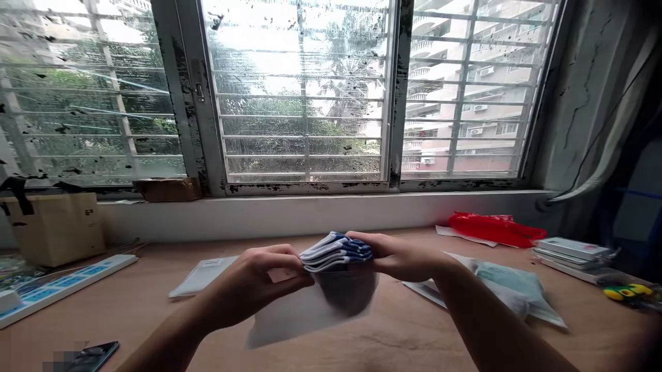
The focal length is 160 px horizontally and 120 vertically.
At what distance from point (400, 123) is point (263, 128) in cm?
57.3

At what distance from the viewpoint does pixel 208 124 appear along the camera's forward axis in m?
0.628

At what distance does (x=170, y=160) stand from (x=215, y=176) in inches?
7.36

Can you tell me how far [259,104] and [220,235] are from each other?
18.373 feet

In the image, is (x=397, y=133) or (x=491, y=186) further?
(x=491, y=186)

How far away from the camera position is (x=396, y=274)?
199mm

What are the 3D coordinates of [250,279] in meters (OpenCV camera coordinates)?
(-0.084, 0.129, 0.171)

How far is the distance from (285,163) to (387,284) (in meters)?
0.638

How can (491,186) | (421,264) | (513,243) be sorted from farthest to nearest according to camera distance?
1. (491,186)
2. (513,243)
3. (421,264)

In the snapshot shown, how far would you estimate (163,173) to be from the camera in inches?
26.46

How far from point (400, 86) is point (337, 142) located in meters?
0.384

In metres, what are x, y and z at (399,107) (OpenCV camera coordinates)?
(0.286, -0.433, 0.669)

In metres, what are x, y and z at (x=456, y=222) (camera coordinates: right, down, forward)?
(0.500, 0.190, 0.645)

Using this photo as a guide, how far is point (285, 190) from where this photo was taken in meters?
0.716

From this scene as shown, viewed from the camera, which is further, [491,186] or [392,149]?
[491,186]

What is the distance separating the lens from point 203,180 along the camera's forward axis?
2.203 feet

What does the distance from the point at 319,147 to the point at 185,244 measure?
2.621ft

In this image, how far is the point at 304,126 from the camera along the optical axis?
2.224 ft

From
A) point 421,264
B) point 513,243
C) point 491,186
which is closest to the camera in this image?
point 421,264

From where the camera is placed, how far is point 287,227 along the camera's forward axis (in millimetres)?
741

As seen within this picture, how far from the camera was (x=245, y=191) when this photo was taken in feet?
2.321

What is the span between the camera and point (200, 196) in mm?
682

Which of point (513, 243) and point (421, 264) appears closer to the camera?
point (421, 264)
